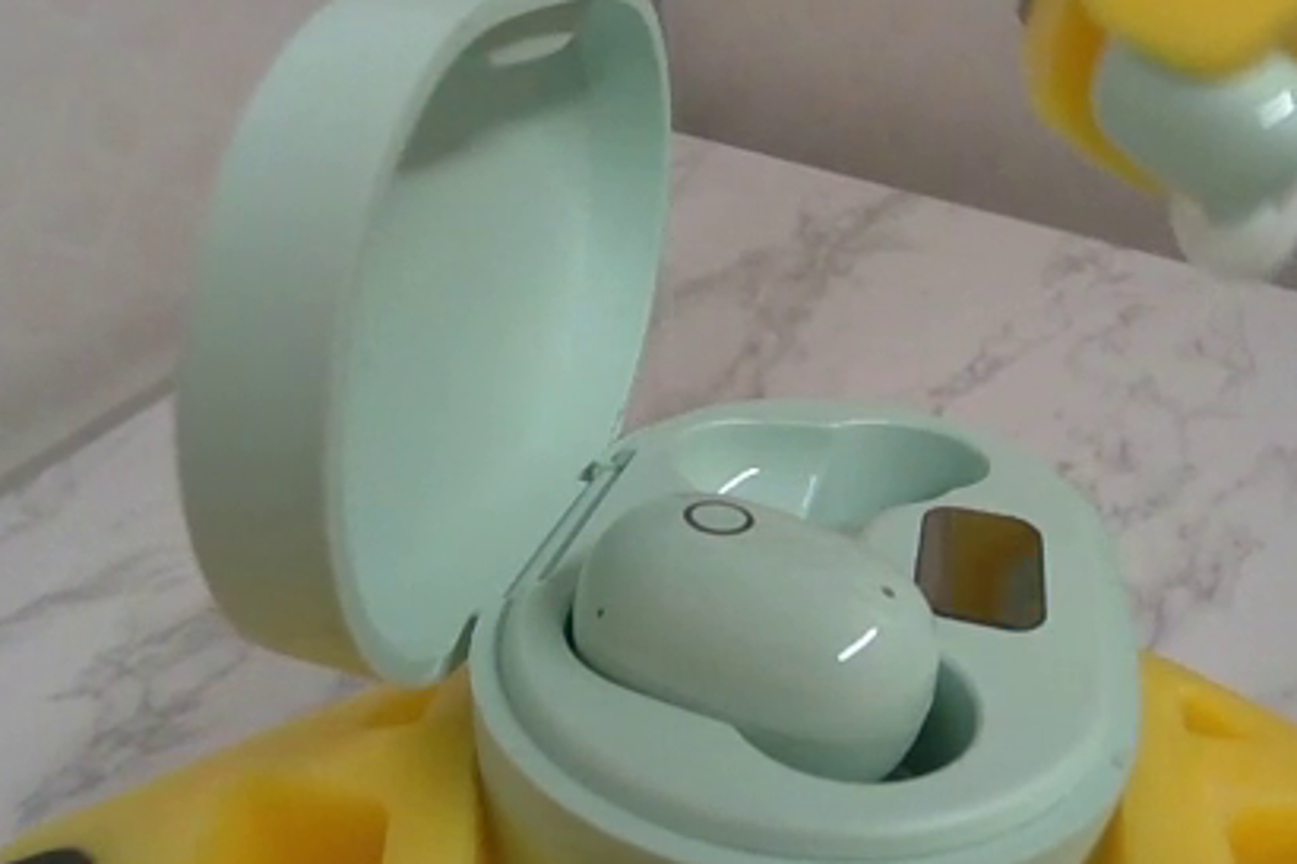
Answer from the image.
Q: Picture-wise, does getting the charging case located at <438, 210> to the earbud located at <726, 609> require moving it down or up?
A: Down
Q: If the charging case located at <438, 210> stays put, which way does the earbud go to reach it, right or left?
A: Left
